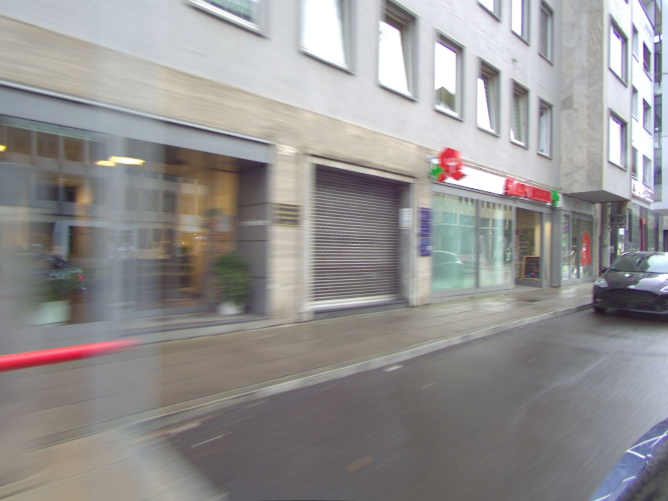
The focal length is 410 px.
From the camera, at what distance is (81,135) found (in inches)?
188

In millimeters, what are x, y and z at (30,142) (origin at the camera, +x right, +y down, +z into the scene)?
(-5662, -1927, 7350)

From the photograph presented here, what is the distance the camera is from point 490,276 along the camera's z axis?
40.3ft

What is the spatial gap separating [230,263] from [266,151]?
1.88 metres

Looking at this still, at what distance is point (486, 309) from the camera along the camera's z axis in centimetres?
915

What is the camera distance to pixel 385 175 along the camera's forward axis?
8.74 metres

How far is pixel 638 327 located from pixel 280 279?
25.8 ft

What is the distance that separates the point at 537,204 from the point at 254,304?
37.0 ft

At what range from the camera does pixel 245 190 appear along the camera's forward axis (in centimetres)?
730

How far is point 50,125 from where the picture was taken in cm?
457

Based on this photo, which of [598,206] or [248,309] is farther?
[598,206]

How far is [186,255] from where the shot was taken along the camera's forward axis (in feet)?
28.9

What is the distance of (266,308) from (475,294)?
22.1 feet

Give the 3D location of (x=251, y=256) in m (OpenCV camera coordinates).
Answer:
(-1.45, 0.09, 7.12)

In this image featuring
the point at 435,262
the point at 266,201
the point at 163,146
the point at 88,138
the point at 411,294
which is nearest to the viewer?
the point at 88,138

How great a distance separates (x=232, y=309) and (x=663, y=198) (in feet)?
100

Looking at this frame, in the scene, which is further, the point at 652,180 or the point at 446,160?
the point at 652,180

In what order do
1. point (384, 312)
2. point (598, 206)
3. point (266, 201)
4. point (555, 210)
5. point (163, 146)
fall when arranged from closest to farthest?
1. point (163, 146)
2. point (266, 201)
3. point (384, 312)
4. point (555, 210)
5. point (598, 206)

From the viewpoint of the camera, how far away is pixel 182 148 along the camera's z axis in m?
5.77

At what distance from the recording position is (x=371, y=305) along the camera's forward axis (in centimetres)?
845

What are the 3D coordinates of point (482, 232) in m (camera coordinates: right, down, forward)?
(4.31, -0.50, 12.45)

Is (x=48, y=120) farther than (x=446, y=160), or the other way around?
(x=446, y=160)

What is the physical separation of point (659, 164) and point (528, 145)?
65.3ft
